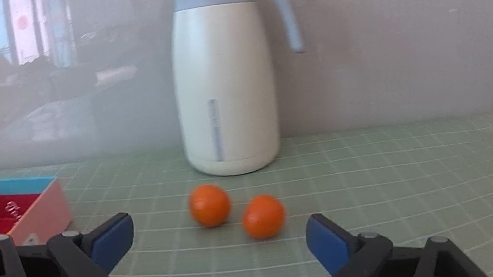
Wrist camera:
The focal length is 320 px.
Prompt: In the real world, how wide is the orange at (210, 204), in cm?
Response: I'd estimate 4.0 cm.

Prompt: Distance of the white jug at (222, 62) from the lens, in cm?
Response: 35.9 cm or so.

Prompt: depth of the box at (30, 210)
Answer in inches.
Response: 10.3 in from the camera.

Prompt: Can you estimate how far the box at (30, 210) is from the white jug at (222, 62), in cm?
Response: Approximately 25.9 cm.

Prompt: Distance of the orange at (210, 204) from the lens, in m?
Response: About 0.296 m.

